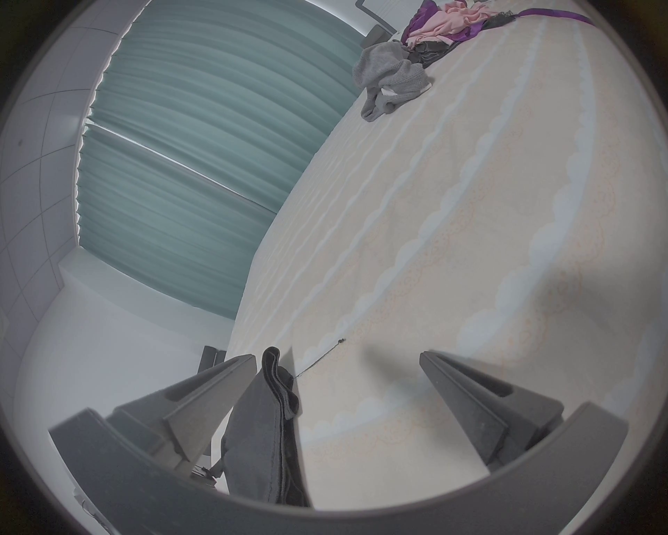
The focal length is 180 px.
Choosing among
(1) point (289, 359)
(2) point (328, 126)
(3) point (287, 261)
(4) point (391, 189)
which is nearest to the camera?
(4) point (391, 189)

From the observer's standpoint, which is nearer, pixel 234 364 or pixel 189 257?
pixel 234 364

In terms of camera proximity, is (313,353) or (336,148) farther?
(336,148)

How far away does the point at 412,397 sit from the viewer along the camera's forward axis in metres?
0.084

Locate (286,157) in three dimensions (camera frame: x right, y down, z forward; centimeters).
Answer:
(-38.0, -89.1, 129.8)

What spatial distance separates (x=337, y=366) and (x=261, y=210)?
1.632 metres

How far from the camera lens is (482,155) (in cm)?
10.0

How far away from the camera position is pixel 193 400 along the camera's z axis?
44 mm

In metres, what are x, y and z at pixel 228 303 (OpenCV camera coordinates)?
(-1.338, 0.457, 2.071)

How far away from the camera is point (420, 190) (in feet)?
0.475

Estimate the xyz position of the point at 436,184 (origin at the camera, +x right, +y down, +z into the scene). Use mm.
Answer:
(87, -71, 132)

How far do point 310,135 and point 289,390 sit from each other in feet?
5.233

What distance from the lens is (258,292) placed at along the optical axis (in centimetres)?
54.6

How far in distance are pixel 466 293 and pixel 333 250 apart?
0.171 metres

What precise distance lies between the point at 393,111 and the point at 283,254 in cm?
41.8

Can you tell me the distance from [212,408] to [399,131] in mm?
340

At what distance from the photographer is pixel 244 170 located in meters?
1.282

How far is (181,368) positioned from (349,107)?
322.2 cm

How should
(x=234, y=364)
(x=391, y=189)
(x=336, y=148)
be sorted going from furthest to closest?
(x=336, y=148), (x=391, y=189), (x=234, y=364)

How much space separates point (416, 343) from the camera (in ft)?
0.323

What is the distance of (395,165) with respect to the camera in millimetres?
194

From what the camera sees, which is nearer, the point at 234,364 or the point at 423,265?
the point at 234,364

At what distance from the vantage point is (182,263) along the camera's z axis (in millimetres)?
1626
